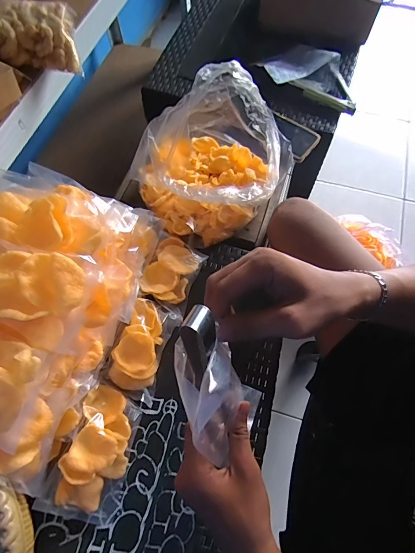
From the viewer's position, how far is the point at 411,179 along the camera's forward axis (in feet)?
3.78

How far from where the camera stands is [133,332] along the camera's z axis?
450mm

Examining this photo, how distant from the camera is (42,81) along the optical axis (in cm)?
50.6

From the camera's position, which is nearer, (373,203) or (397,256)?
(397,256)

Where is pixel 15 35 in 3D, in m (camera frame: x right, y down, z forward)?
(-0.274, -0.343, 0.465)

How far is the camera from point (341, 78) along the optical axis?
2.307 ft

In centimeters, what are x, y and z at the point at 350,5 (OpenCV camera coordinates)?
(31.9, -60.5, 72.9)

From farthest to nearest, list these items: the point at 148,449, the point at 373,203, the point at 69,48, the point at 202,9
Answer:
the point at 373,203
the point at 202,9
the point at 69,48
the point at 148,449

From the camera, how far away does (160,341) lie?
0.47m

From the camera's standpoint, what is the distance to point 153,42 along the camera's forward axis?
1460mm

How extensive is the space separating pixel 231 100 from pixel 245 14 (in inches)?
17.61

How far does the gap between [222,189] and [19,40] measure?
0.36 m

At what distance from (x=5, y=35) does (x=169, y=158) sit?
27.6cm

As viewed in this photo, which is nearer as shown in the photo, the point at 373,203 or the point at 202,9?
the point at 202,9

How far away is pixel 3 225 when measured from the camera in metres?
0.34

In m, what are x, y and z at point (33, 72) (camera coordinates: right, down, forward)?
(-0.269, -0.315, 0.504)

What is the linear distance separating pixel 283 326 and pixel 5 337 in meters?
0.25

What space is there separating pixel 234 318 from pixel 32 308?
19.3 cm

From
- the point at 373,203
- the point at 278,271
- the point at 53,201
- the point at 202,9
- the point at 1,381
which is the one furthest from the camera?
the point at 373,203

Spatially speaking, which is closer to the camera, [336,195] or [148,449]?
[148,449]

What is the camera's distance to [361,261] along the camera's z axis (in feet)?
1.52

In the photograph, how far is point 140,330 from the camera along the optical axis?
1.484 ft

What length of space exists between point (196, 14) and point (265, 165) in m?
0.55
